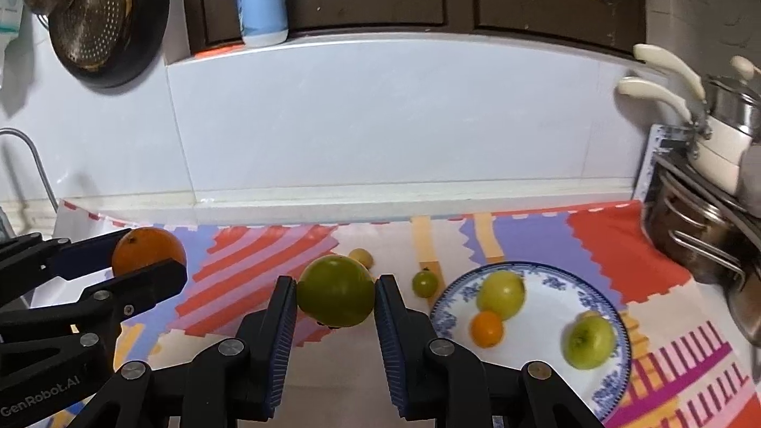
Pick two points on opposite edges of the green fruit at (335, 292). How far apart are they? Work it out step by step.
Real span ≈ 2.6 cm
Edges: (335, 254), (335, 327)
Span in the image = 327 - 254 = 73 px
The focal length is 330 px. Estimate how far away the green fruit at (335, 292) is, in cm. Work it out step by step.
Depth = focal length * real span / span in the image = 330 * 2.6 / 73 = 11.8 cm
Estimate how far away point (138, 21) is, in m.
0.307
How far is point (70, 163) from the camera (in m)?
0.448
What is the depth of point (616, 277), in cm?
29.7
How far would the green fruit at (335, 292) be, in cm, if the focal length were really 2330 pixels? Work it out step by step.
Depth = focal length * real span / span in the image = 2330 * 2.6 / 73 = 83.0 cm
